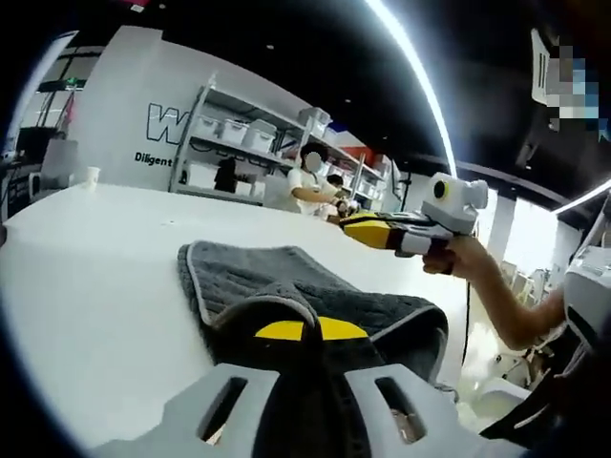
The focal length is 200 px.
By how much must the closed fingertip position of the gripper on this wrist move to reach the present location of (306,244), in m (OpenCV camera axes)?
(-0.005, -0.002, 0.498)

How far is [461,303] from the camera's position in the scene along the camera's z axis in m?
0.387

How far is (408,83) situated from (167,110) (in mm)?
3228

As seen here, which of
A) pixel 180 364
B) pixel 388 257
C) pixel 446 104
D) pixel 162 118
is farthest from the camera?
pixel 446 104

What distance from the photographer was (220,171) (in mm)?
2301

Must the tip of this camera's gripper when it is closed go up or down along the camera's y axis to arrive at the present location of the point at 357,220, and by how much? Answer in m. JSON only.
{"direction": "up", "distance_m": 0.060}

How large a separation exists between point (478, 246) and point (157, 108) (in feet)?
9.703

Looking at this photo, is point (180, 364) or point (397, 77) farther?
point (397, 77)

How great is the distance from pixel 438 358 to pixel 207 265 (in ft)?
1.001

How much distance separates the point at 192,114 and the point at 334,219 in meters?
2.231

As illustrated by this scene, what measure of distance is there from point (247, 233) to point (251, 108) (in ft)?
7.505

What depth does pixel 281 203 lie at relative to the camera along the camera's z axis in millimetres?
1771

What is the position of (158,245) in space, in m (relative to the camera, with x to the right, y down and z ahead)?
(-0.267, 0.030, 0.287)

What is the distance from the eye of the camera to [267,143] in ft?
7.541

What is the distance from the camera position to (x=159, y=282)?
0.643 ft

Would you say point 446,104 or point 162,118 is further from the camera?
point 446,104

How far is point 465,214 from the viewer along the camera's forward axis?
189mm

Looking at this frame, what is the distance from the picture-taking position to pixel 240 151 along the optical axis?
2387 mm

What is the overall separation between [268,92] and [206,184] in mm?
1824

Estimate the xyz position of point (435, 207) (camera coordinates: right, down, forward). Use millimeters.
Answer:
(161, -27, 221)

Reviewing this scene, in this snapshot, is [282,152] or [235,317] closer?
[235,317]

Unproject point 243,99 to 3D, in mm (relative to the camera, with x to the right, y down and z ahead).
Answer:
(-765, -1511, 1932)

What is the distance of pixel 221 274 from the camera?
23.6 cm

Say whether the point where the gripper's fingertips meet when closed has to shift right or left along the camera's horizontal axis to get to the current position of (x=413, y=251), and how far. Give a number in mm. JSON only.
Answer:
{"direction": "right", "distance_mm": 118}

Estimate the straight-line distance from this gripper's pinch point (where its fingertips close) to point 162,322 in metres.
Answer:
0.143

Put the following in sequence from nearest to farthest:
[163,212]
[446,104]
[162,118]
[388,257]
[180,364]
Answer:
[180,364]
[163,212]
[388,257]
[162,118]
[446,104]

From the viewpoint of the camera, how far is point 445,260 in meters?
0.226
